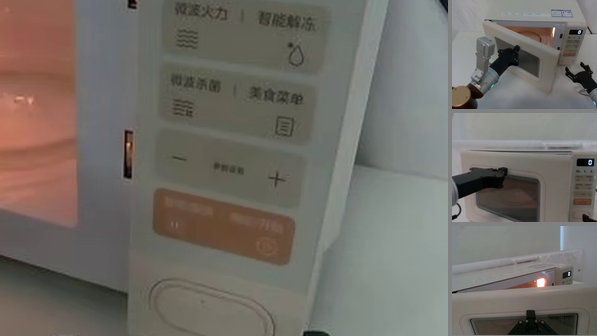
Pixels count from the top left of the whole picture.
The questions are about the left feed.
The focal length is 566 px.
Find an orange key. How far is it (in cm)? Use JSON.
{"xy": [225, 229], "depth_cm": 22.8}
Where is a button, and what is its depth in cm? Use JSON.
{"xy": [209, 316], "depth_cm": 25.0}
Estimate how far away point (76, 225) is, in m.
0.277
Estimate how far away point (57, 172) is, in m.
0.360
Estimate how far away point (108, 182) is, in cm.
24.1
